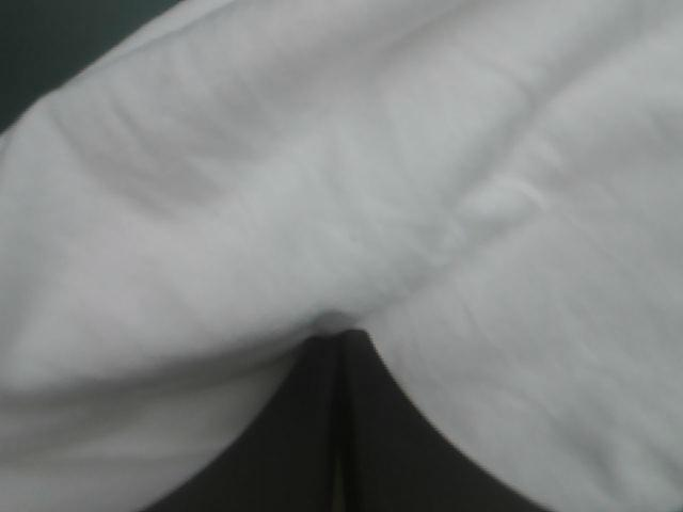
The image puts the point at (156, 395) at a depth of 0.118 metres.
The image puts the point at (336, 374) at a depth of 0.097 metres.
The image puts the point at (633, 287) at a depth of 0.137 metres.
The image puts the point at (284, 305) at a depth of 0.117 metres.
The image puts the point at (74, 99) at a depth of 0.115 metres.
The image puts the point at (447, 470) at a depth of 0.067 metres.
